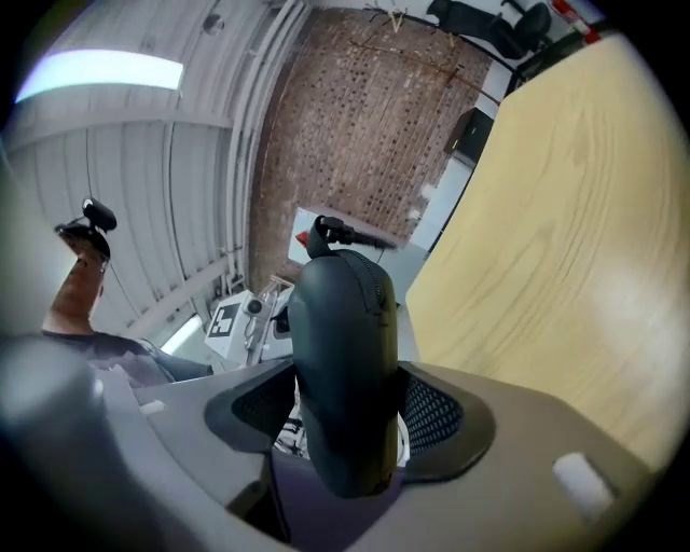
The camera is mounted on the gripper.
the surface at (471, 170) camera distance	1.3 m
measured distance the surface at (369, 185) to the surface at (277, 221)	1.3 m
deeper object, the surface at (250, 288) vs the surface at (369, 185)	the surface at (250, 288)
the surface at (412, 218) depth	1.7 m
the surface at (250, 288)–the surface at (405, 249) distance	2.8 m
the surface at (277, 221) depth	2.1 m
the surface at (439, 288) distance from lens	0.3 m
